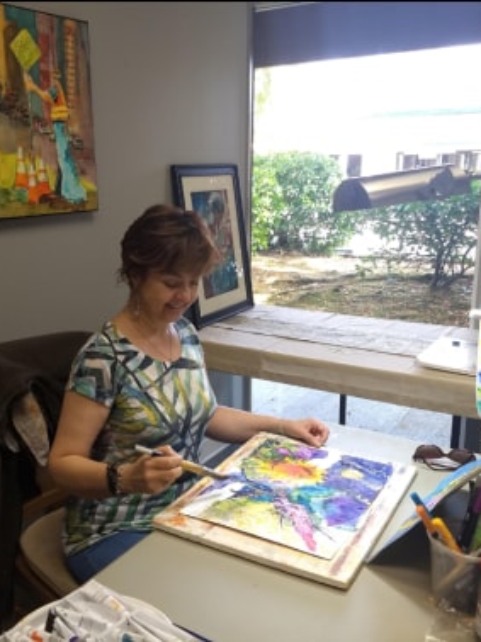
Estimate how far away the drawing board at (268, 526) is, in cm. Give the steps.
Edges: (155, 526), (415, 467)
Actual size ≈ 39.7 cm
Apparent size = sqrt((415 - 155)^2 + (526 - 467)^2) = 267 px
Focal length ≈ 630 px
Depth = focal length * actual size / apparent size = 630 * 39.7 / 267 = 93.7 cm
